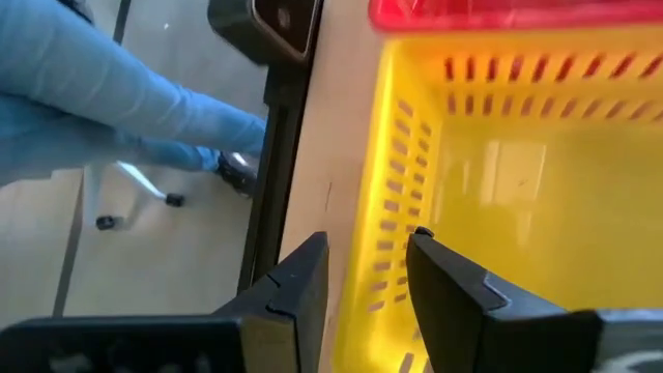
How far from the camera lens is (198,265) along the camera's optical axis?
40.37 inches

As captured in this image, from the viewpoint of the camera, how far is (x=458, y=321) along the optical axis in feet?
0.230

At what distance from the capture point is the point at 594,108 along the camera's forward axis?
0.122 metres

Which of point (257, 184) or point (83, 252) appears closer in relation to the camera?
point (257, 184)

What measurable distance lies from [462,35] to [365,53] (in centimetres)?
7.0

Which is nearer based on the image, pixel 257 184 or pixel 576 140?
pixel 576 140

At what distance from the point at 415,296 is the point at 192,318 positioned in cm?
7.2

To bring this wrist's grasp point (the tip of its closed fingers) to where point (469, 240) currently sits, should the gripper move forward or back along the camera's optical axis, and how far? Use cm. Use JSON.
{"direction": "forward", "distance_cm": 3.0}

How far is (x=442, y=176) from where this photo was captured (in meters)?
0.146

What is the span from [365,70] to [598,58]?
9.2 centimetres

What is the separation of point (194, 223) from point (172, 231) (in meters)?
0.092

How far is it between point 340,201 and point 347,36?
0.272 ft

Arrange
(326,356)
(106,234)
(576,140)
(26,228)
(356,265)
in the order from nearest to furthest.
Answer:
(356,265), (576,140), (326,356), (106,234), (26,228)

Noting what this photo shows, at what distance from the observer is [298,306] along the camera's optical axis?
6.1cm

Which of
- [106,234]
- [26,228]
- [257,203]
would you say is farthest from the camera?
[26,228]

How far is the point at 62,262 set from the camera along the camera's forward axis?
4.124 ft

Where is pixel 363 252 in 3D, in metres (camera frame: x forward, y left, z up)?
(0.106, -0.008, -0.020)

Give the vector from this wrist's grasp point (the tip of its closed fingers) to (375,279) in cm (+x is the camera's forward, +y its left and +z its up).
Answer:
(0.6, -0.2, -1.3)

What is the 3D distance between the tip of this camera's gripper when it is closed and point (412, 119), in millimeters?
50

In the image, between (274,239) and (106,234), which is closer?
(274,239)

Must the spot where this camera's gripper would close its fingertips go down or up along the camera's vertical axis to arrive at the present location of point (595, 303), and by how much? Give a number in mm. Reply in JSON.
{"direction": "down", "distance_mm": 23}

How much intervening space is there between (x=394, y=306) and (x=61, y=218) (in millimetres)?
1596

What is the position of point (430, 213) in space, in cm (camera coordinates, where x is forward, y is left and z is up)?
(14.5, -4.0, -1.1)

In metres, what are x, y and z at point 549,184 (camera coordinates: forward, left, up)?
(0.130, -0.082, 0.001)

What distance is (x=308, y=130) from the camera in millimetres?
170

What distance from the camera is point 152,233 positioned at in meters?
1.110

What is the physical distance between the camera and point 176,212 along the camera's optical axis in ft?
3.556
